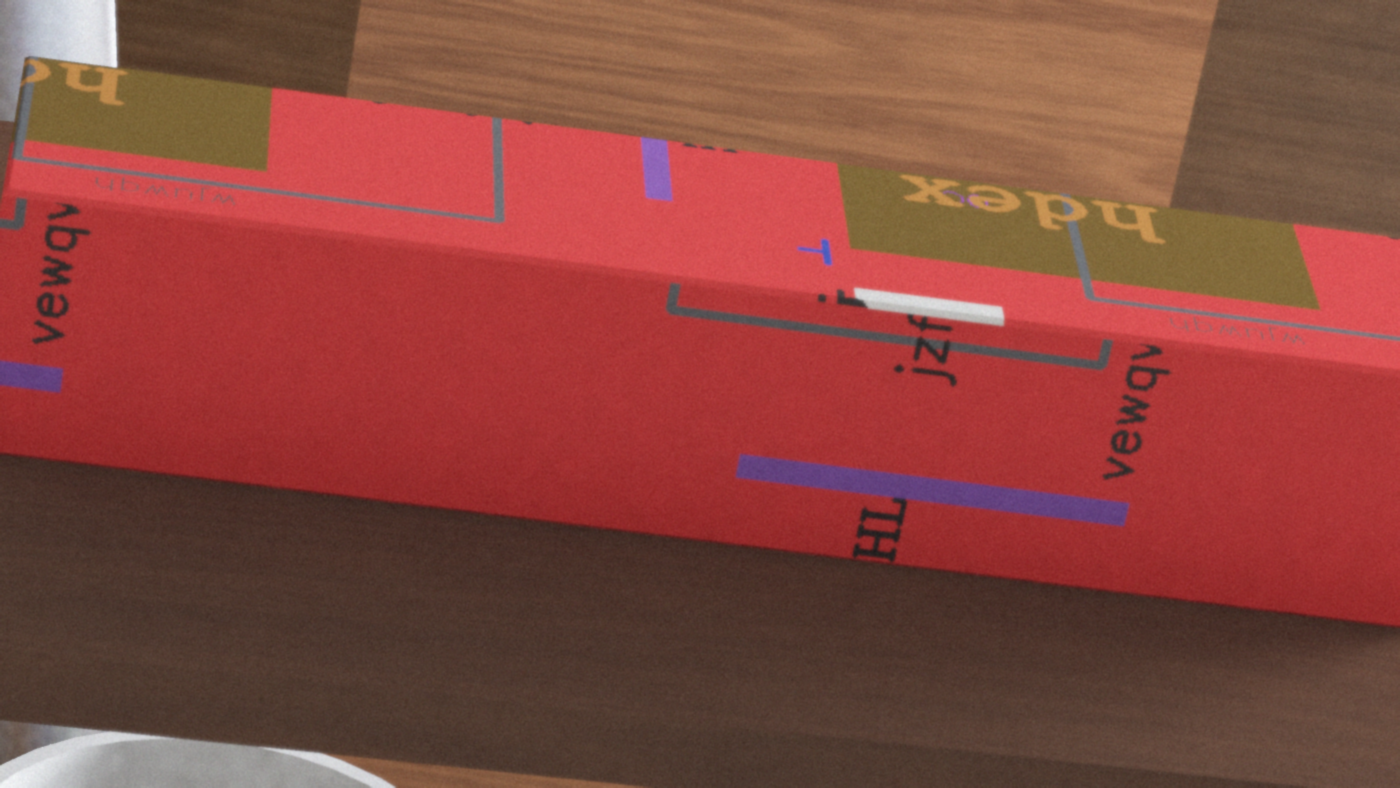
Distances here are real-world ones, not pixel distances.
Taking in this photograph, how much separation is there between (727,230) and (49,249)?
3.71 inches

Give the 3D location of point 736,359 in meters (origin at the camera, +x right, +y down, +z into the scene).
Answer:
(0.005, -0.005, 0.708)

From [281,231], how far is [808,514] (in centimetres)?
8.5

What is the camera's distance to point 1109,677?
70.9cm

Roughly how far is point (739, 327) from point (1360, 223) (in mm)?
3428

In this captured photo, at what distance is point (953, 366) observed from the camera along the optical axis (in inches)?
27.96

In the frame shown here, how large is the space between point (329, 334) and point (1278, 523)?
0.136 m

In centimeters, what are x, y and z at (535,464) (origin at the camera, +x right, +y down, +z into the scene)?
(-2.3, 1.0, 71.5)

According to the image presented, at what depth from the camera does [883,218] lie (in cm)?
72.9

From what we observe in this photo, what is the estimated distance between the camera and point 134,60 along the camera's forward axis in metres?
3.974

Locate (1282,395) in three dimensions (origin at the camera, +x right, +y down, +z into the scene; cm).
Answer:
(8.1, 0.0, 71.5)

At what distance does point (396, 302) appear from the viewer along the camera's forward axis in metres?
0.701

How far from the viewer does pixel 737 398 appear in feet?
2.333

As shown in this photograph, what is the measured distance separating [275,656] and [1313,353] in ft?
0.496

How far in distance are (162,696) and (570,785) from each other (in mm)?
1883

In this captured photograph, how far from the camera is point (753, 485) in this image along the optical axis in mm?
718

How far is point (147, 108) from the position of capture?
0.720 meters

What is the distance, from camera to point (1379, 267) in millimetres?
743

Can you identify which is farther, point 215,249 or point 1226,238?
point 1226,238

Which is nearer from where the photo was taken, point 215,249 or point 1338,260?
point 215,249
